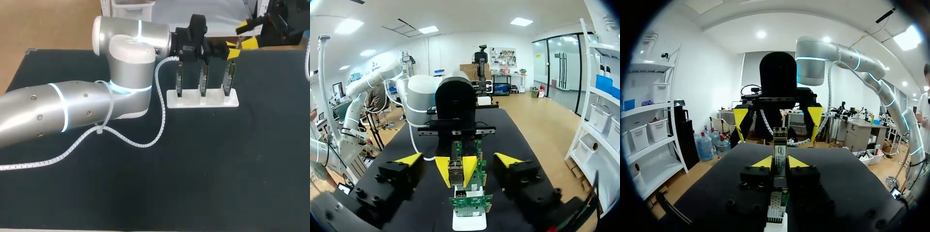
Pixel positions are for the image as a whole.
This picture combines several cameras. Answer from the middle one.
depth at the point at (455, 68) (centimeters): 403
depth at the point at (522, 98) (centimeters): 343
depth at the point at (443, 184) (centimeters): 30
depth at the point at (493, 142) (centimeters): 48
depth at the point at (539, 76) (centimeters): 378
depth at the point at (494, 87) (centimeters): 390
